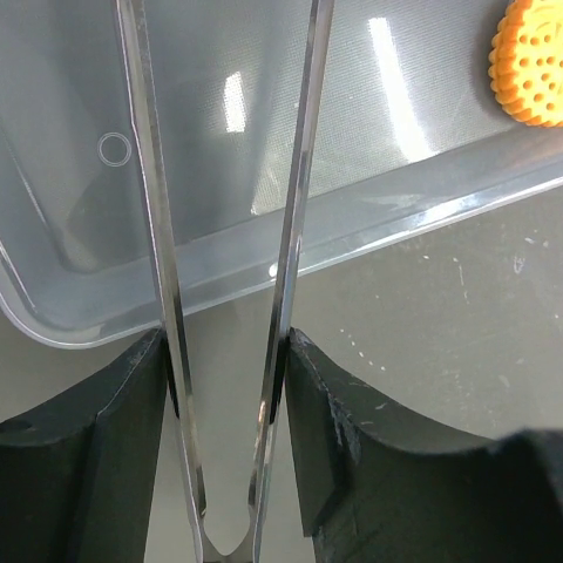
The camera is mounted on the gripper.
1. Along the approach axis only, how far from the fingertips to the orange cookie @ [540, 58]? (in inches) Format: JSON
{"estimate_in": 2.6}
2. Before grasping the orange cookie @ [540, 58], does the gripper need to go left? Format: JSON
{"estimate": false}
